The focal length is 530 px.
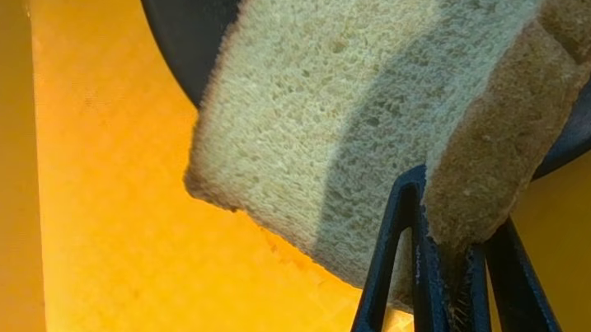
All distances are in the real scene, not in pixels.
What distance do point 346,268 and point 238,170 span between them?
0.158ft

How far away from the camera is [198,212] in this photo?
0.760ft

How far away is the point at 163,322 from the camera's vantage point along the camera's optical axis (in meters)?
0.241

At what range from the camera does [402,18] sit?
0.143 metres

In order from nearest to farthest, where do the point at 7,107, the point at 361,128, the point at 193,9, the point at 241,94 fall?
1. the point at 361,128
2. the point at 241,94
3. the point at 193,9
4. the point at 7,107

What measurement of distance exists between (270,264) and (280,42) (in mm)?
94

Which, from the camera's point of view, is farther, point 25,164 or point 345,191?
point 25,164

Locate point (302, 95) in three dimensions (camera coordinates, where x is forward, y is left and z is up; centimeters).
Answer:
(16.0, -0.3, 2.0)

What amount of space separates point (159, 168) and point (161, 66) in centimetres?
4.2

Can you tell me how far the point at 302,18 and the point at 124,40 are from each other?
105 mm

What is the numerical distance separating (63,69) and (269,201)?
135 mm

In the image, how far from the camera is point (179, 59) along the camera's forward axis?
20.8cm

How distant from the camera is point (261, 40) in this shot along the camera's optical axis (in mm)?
171

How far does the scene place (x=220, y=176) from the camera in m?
0.174

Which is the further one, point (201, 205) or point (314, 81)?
point (201, 205)

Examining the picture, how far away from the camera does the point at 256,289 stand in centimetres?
22.4

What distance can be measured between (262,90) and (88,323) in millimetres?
153

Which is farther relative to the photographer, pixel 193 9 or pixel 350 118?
pixel 193 9

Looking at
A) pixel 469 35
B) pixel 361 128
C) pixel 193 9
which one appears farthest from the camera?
pixel 193 9

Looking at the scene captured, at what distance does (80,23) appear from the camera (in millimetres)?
247

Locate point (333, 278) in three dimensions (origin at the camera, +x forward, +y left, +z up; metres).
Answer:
(0.210, -0.015, -0.045)

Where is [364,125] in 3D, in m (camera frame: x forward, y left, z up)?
(0.146, -0.019, 0.011)

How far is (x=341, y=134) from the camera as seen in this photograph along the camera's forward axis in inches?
5.92
